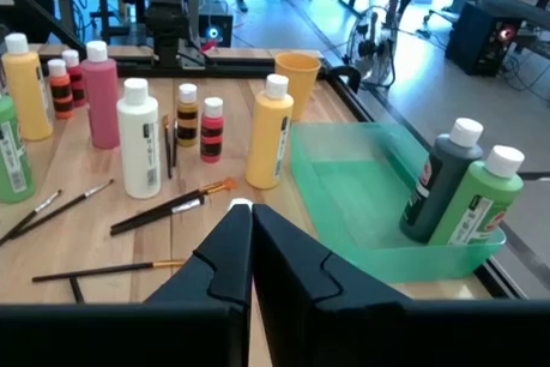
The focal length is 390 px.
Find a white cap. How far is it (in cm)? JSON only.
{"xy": [503, 162], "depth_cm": 37.1}
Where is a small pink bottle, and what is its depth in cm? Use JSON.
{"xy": [98, 66], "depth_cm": 54.0}
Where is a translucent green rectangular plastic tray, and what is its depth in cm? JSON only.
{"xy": [357, 160], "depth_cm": 62.8}
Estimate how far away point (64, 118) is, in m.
0.68
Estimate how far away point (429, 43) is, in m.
3.72
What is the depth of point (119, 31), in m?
2.94
